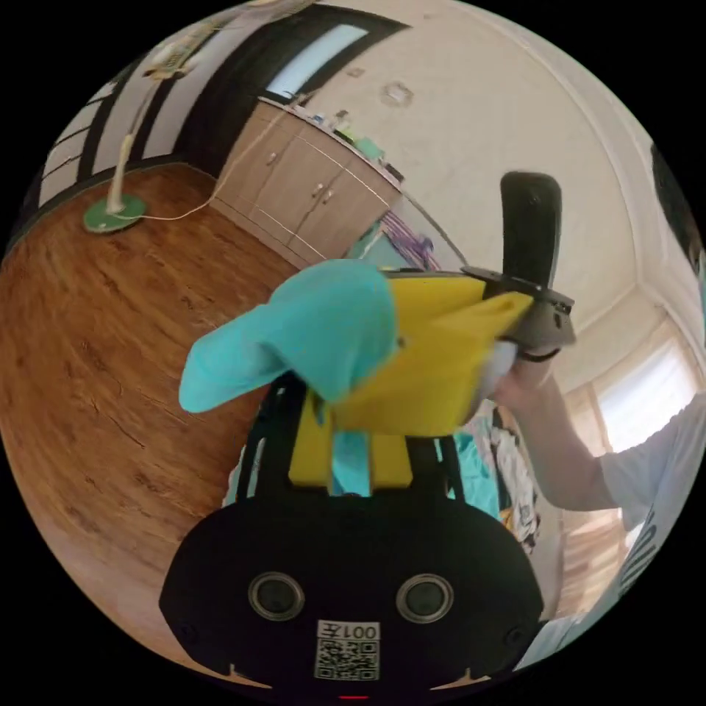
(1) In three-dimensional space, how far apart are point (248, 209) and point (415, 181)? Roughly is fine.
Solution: Around 117 cm.
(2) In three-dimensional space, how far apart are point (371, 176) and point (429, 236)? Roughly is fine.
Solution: Around 67 cm.
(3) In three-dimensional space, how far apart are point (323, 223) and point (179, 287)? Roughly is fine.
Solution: Around 91 cm.
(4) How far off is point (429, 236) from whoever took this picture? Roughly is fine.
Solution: Point (429, 236) sits about 136 cm away.
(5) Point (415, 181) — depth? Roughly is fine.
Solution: Its depth is about 108 cm.
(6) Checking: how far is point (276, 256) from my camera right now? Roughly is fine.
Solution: Roughly 131 cm.
